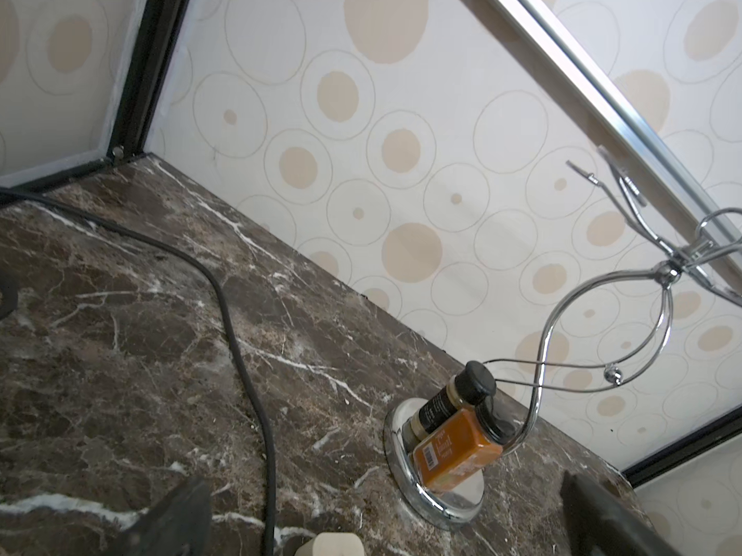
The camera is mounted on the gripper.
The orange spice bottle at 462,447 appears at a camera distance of 336 millimetres.
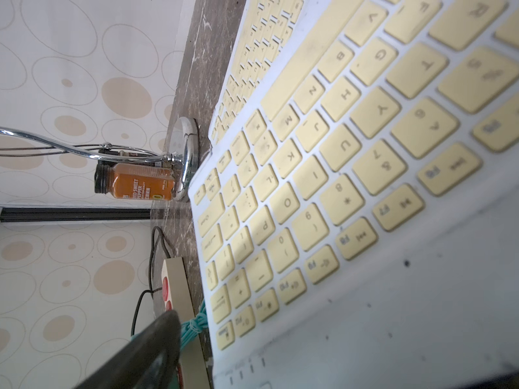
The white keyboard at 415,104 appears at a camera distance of 73 millimetres.
